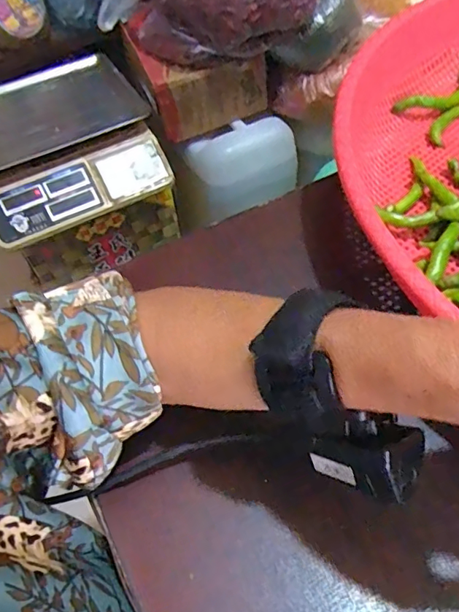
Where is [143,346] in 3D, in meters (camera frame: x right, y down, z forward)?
(-0.043, 0.021, 0.248)

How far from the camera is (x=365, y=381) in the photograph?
180mm

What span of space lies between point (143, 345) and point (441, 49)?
1.424 ft

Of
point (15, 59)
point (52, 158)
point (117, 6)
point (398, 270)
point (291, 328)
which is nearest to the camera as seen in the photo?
point (291, 328)

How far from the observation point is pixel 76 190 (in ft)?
2.814

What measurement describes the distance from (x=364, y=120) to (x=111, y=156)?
580 millimetres

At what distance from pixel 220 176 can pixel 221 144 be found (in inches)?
2.36

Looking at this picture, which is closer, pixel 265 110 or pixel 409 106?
pixel 409 106

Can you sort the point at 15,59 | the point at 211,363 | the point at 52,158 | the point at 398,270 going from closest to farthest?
the point at 211,363
the point at 398,270
the point at 52,158
the point at 15,59

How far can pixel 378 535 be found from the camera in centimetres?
25.4

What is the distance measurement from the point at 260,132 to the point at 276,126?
3.3cm

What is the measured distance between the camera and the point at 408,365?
16.4 centimetres

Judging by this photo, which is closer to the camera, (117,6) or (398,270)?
(398,270)

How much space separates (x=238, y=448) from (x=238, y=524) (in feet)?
0.139

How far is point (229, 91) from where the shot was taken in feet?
3.238

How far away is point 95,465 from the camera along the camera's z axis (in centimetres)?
24.8

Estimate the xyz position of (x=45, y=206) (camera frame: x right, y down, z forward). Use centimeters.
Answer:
(-30.2, -16.1, 84.3)

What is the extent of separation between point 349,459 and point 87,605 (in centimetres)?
14.3

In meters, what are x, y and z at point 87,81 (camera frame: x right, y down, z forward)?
(-0.267, -0.419, 0.992)

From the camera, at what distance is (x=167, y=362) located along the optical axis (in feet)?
0.803

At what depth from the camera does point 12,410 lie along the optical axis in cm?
21.2

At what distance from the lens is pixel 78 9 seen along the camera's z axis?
3.594 feet

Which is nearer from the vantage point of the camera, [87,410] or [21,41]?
[87,410]
